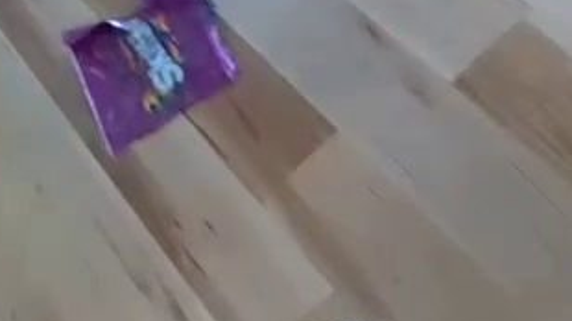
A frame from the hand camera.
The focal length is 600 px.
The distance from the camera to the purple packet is 0.277 meters.
